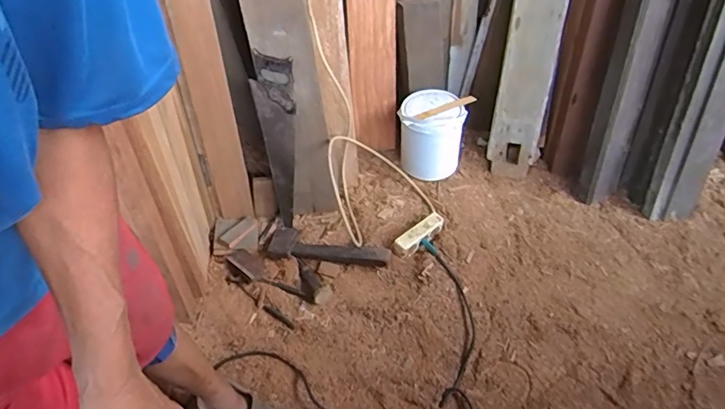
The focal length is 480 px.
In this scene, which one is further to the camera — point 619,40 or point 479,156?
point 479,156

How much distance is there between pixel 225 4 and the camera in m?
1.29

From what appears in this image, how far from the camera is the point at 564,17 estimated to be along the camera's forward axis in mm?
1227

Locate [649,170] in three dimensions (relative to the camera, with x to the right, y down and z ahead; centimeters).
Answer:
(79.3, -9.4, 131.7)

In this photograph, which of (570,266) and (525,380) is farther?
(570,266)

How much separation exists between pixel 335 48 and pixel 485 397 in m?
0.93

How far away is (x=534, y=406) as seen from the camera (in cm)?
110.0

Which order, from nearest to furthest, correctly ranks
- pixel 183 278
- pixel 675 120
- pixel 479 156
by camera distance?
1. pixel 183 278
2. pixel 675 120
3. pixel 479 156

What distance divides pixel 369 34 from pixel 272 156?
408mm

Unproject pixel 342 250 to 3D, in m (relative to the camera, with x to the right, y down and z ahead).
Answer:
(-0.050, 0.116, 1.215)

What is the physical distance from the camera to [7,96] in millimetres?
249

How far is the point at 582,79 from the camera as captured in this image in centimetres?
130.0

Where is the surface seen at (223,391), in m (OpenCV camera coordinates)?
(-0.286, 0.384, 0.983)

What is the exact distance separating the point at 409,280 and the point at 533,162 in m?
0.55

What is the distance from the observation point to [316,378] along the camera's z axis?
109.7cm

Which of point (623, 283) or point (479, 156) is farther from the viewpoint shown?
point (479, 156)

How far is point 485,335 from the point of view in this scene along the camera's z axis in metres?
1.16

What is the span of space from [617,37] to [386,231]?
2.438 feet

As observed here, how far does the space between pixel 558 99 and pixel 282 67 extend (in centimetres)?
79.0

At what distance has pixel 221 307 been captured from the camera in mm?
1147

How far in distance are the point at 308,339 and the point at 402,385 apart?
245 millimetres

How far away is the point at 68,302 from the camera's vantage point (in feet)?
1.23

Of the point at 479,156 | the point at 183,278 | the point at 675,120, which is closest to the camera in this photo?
the point at 183,278
